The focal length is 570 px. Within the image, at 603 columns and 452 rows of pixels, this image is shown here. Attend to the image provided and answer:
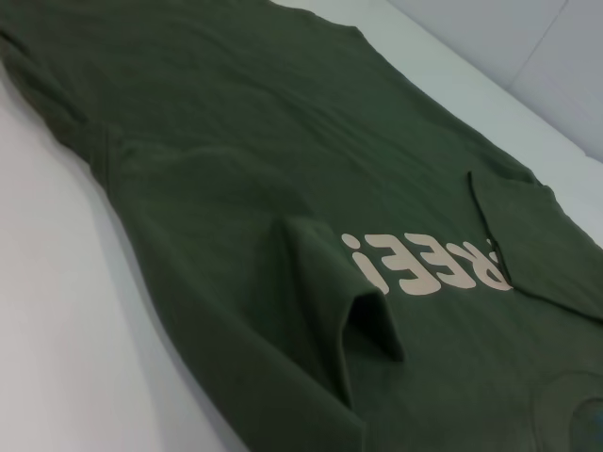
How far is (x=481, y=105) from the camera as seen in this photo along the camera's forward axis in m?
0.847

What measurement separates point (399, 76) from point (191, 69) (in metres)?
0.363

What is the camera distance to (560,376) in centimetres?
33.6

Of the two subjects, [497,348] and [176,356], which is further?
[497,348]

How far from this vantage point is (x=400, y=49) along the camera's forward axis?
905 millimetres

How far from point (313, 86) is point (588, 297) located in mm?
309

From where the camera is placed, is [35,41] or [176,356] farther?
[35,41]

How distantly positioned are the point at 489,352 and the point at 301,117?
254mm

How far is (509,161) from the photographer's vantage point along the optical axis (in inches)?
24.74

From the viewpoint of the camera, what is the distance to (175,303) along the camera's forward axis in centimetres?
24.7

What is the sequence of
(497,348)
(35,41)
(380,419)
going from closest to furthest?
(380,419) < (497,348) < (35,41)

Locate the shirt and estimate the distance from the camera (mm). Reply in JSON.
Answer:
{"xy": [236, 141], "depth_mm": 399}

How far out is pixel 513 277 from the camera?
1.357 feet

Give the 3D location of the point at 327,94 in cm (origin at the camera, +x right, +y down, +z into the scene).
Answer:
(3.2, -13.3, 56.6)

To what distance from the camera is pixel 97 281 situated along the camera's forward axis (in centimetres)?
25.0

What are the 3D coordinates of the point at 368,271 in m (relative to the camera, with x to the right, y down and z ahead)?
(0.044, 0.025, 0.339)

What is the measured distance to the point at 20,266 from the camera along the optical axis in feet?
0.782

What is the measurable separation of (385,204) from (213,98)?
15.4 cm
